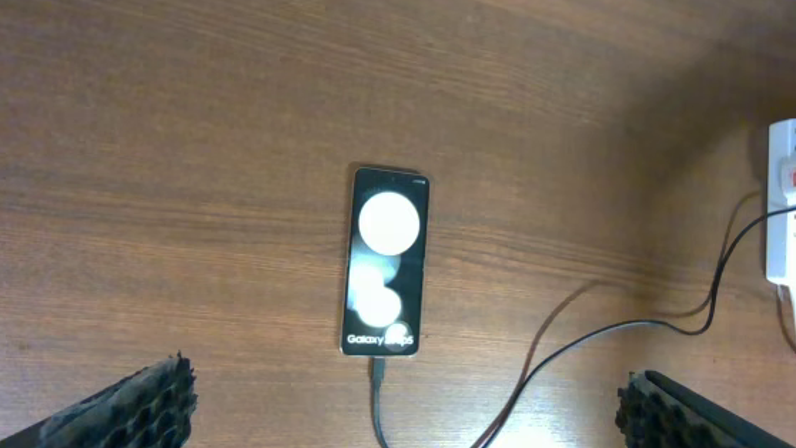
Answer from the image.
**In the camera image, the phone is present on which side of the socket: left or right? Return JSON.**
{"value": "left"}

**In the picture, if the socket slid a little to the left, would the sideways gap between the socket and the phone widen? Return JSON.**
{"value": "no"}

